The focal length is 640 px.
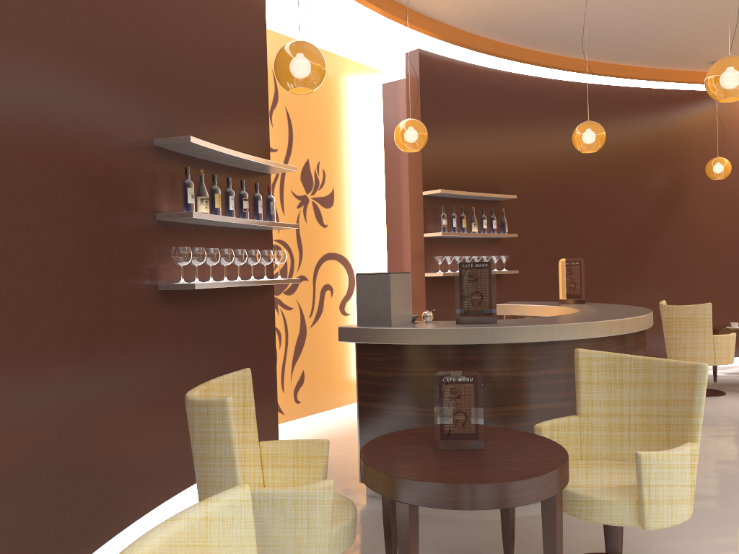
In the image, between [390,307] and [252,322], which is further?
[252,322]

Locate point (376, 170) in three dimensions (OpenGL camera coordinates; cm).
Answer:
(8, 123, -742)

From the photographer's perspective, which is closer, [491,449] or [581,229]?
[491,449]

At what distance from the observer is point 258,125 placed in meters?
4.95

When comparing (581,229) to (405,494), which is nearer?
(405,494)

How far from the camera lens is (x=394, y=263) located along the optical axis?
801 centimetres

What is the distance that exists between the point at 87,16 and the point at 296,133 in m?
3.25

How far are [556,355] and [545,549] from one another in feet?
5.33

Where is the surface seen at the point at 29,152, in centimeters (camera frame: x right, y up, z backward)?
(-146, 54, -275)

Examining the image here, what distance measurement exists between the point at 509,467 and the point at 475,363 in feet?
4.60

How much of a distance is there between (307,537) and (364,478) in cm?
36

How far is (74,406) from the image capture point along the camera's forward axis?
3.04 metres

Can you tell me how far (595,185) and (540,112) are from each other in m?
1.23

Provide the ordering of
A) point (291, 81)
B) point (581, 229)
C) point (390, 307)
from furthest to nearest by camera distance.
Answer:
point (581, 229), point (390, 307), point (291, 81)

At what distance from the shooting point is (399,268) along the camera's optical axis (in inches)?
314

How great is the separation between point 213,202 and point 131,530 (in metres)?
2.05

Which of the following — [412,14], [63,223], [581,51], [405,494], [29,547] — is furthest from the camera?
[581,51]

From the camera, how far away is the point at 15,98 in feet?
8.73

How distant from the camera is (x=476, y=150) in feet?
24.2

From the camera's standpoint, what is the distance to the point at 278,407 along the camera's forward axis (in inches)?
243

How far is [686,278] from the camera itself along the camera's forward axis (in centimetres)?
875

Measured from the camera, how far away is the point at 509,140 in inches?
303

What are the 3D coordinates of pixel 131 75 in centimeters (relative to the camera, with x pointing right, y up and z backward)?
(-135, 114, -362)
